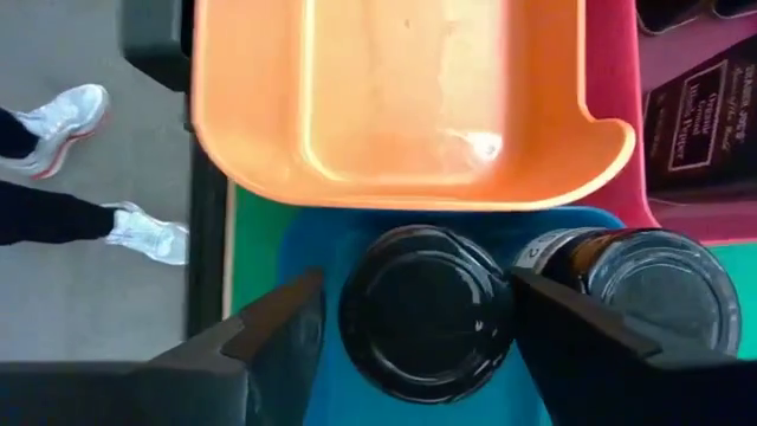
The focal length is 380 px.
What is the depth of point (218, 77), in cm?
13.6
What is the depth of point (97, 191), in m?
1.02
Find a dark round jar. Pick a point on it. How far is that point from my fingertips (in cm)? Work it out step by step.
Where the fingertips would meet: at (420, 281), depth ≈ 10.9 cm
Dark round jar: at (426, 315), depth ≈ 9.3 cm
Ahead = object depth - fingertip depth = 9.3 - 10.9 = -1.6 cm
Right of the fingertips ≈ 0.0 cm
Down from the fingertips ≈ 0.6 cm
Straight-line distance = √(ahead² + right² + down²) = √((-1.6)² + 0.0² + 0.6²) = 1.7 cm
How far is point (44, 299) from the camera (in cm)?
100.7
